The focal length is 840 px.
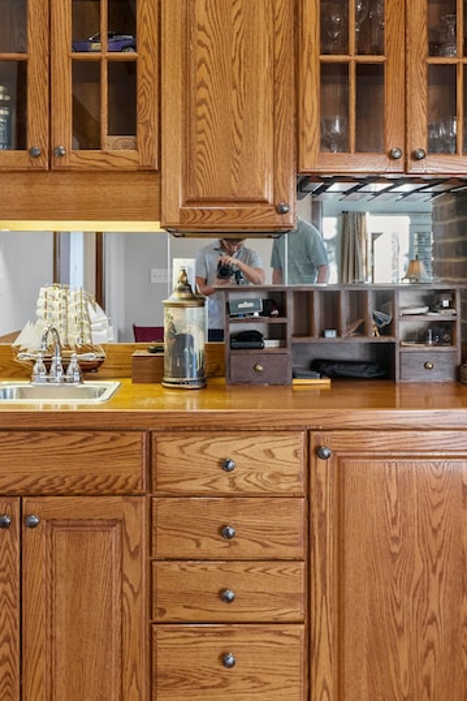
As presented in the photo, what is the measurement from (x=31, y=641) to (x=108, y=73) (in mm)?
1465

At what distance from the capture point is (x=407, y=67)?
2.27 meters

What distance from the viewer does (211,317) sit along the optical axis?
2.52 meters

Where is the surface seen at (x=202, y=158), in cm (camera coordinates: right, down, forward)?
(-9, -53, 228)

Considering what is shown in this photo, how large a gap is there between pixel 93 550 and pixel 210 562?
280 millimetres

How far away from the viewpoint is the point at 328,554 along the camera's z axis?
6.82 ft

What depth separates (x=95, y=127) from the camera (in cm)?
228

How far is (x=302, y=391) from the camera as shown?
7.73ft

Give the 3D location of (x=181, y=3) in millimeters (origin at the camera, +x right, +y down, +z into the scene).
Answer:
(-142, -943, 2222)

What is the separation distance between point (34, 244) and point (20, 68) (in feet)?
1.75

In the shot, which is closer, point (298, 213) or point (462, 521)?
point (462, 521)

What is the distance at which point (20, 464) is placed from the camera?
2.05m

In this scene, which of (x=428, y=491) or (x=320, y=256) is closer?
(x=428, y=491)

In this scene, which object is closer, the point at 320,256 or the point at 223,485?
the point at 223,485

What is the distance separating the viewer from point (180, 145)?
89.3 inches

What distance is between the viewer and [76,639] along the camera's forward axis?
2079 mm

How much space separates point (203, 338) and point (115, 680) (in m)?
0.89

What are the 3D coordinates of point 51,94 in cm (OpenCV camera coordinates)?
(-50, -70, 226)

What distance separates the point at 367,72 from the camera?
7.52 ft

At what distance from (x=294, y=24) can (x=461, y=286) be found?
2.92 feet

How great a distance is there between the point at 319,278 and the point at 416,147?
1.55 feet
